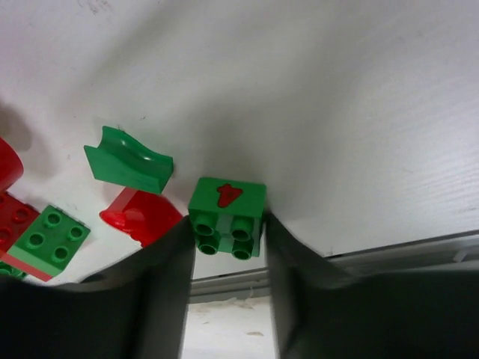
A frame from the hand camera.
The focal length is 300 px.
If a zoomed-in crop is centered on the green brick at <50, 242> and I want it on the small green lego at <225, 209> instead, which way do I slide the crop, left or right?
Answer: Right
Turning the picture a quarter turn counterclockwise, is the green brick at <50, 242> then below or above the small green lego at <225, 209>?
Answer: Below
